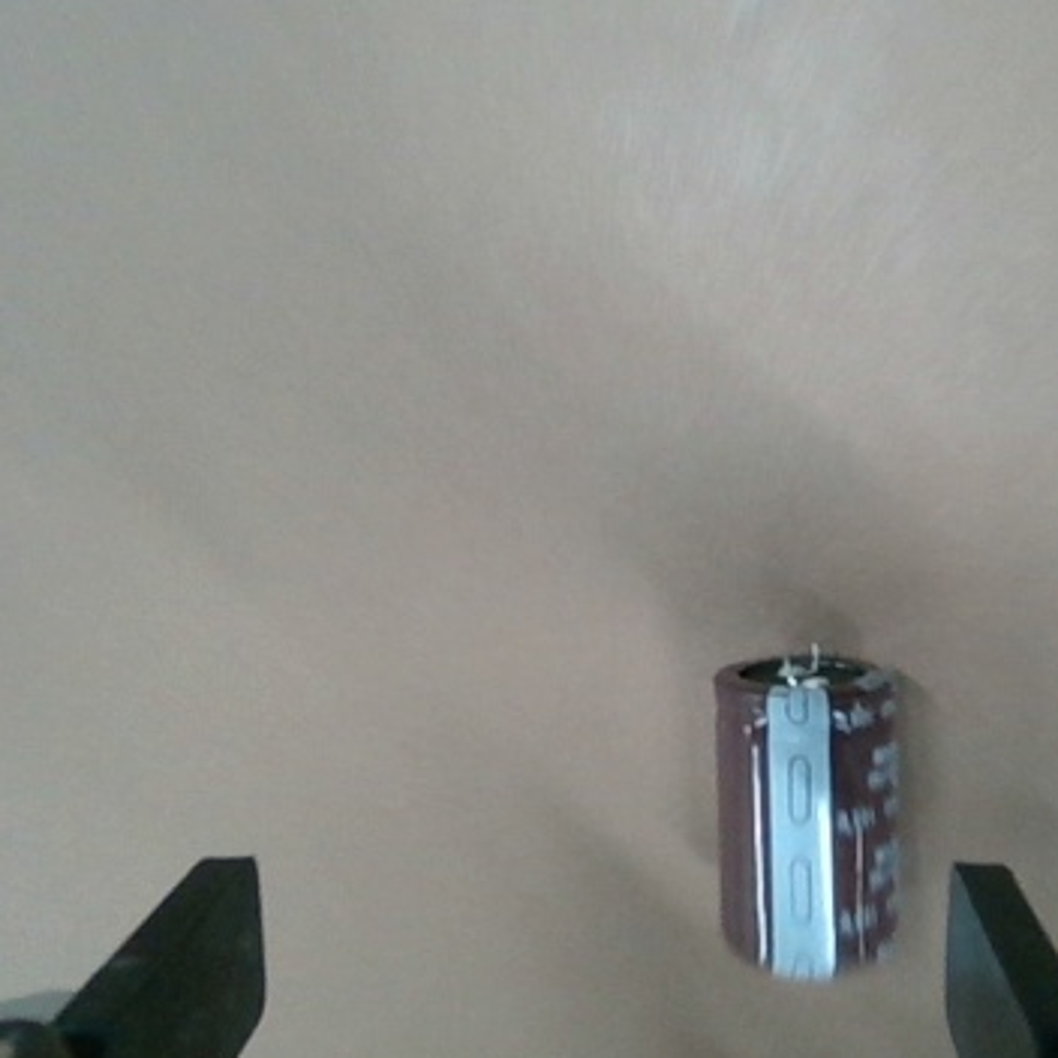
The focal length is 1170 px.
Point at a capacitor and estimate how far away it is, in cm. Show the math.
Location: (804, 725)
Opposite edges: (719, 813), (897, 813)
Span in the image = 897 − 719 = 178 px
Physical span ≈ 2.8 cm
Depth = focal length × physical span ÷ span in the image = 1170 × 2.8 ÷ 178 = 18.4 cm
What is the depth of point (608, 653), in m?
0.219
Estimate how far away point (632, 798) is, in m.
0.220
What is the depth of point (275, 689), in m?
0.239
